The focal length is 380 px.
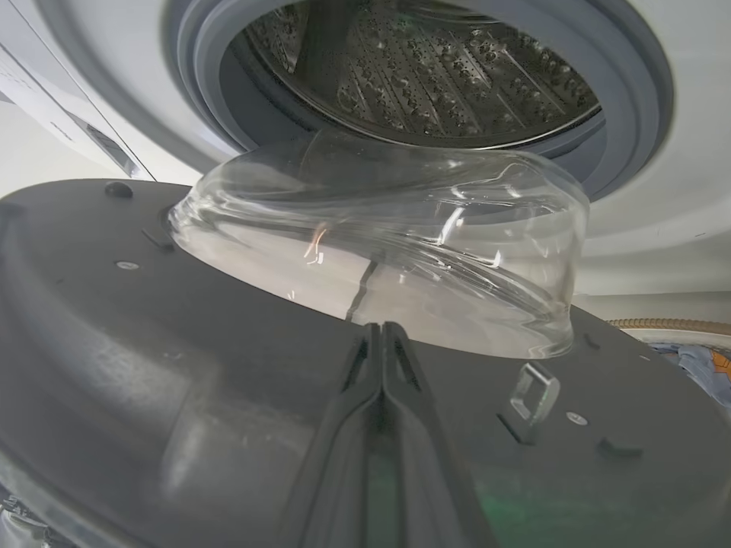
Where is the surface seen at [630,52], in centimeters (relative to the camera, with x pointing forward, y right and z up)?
(13.7, 10.0, 8.4)

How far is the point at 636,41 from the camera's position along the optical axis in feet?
0.43

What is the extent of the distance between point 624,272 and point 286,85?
1.329 ft

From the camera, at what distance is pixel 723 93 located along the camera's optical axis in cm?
14.4

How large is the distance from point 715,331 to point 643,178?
215mm

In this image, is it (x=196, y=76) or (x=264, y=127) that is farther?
(x=264, y=127)

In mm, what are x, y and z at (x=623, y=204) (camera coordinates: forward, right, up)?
(278, 194, 52)

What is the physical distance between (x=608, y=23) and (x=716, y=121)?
0.09 metres

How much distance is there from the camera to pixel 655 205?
0.880ft

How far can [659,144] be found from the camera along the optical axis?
194 millimetres

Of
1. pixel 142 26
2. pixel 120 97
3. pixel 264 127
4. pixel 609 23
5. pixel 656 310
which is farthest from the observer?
pixel 656 310

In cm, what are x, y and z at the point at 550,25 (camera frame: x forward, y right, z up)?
(13.2, 6.7, 9.0)

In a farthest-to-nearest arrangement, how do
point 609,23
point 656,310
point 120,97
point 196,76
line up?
point 656,310
point 120,97
point 196,76
point 609,23

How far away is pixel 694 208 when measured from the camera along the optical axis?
0.844ft

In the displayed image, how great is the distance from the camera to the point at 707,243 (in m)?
0.29

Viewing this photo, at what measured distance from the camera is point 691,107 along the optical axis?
0.16 metres

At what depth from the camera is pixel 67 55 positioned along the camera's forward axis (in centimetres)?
20.7

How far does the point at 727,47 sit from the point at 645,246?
0.823 feet

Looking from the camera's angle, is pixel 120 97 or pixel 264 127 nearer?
pixel 120 97

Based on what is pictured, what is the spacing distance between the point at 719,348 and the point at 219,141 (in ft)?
1.71

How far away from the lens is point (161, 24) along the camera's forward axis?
17.0 centimetres

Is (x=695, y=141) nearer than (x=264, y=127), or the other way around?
(x=695, y=141)

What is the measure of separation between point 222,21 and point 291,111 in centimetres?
18.7
